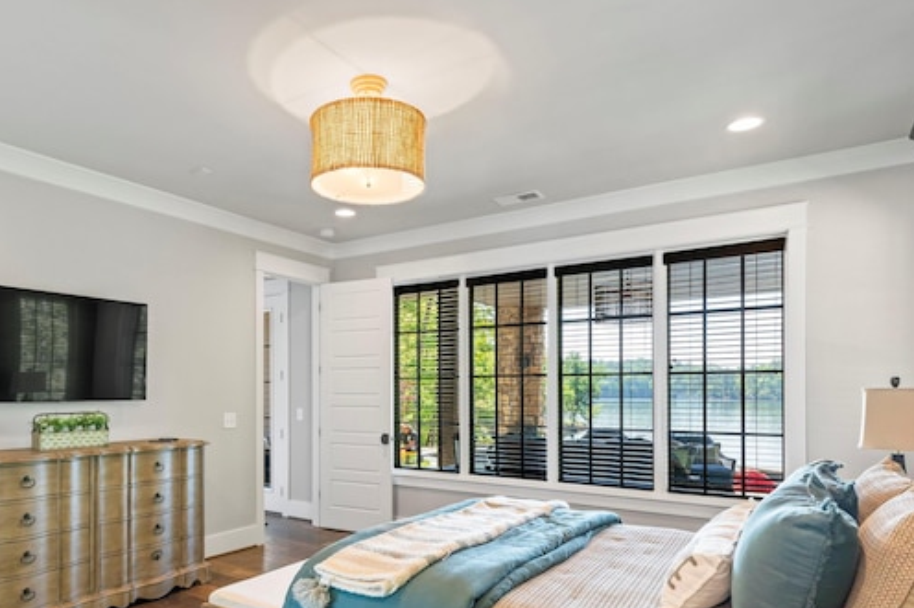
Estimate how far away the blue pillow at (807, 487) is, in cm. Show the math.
Endpoints: (759, 502), (858, 513)
Physical span ≈ 29.2 cm
Apparent span = √((858 − 759)² + (513 − 502)²) = 100 px
Focal length ≈ 620 px
Distance from the camera = focal length × physical span / apparent span = 620 × 29.2 / 100 = 181.0 cm
